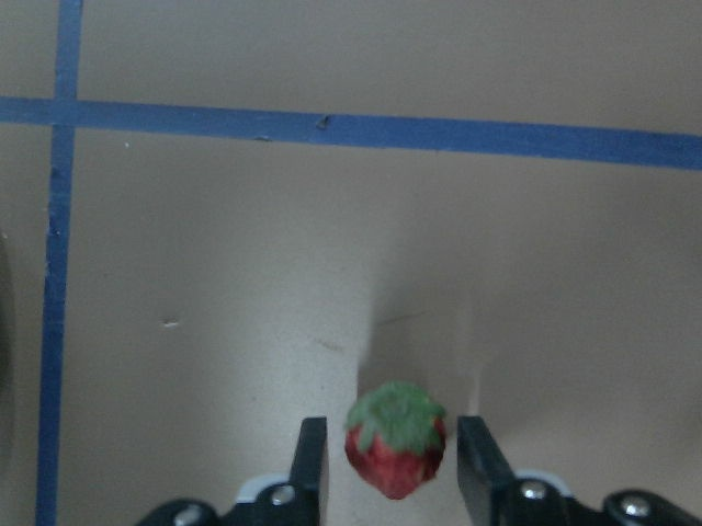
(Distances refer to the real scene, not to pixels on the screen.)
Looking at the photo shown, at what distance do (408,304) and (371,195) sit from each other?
3.8 cm

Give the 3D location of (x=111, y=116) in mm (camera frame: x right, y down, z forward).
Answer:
(-88, -54, 185)

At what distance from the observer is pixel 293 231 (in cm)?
17.3

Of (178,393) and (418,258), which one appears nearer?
(418,258)

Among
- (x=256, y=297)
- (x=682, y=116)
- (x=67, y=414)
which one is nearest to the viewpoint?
(x=682, y=116)

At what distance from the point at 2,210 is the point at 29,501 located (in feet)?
0.39

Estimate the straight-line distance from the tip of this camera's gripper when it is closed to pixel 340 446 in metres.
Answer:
0.02

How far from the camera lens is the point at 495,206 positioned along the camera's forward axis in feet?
0.52

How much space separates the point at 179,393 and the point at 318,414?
5.4cm

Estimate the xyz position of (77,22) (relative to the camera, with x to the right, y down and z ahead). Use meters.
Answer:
(-0.100, -0.089, 0.185)

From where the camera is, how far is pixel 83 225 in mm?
191

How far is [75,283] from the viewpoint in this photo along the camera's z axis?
194 millimetres

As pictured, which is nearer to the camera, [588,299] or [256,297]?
[588,299]

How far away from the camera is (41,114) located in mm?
191

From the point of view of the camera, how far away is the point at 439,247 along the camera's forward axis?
0.16m

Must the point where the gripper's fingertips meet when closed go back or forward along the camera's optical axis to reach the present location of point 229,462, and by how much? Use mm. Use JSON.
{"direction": "forward", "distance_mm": 25}

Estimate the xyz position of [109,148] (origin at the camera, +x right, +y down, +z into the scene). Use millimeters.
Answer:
(-89, -43, 186)

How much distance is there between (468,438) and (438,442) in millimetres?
11

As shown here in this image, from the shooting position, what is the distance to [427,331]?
0.17 metres

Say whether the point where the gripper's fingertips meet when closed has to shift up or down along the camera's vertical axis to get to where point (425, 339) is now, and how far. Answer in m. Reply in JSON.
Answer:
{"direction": "up", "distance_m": 0.033}

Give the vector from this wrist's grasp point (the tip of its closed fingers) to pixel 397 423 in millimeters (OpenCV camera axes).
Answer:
(1, -12, -13)

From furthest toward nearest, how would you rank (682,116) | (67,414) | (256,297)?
(67,414) → (256,297) → (682,116)

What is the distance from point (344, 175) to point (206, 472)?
120 millimetres

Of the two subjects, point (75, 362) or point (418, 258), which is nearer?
point (418, 258)

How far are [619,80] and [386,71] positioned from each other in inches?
2.72

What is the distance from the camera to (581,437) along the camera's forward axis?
159 mm

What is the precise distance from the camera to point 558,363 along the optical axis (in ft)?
0.52
